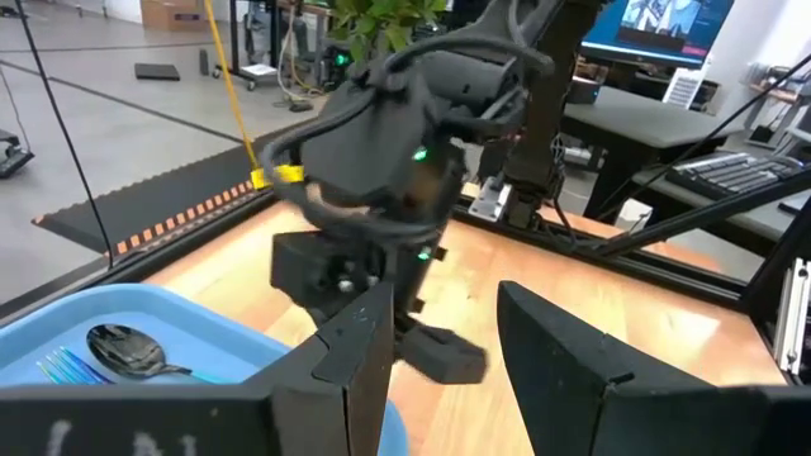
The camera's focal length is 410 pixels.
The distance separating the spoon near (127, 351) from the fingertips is 14.0 in.
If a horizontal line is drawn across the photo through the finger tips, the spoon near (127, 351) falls below it.
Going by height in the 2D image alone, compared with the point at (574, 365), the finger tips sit higher.
